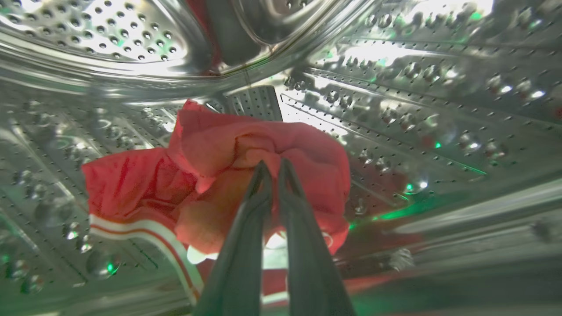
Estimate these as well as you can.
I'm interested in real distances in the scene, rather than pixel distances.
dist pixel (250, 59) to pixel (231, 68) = 3.0 cm
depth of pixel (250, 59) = 32.1 cm
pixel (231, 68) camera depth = 32.3 cm
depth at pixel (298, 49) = 30.8 cm
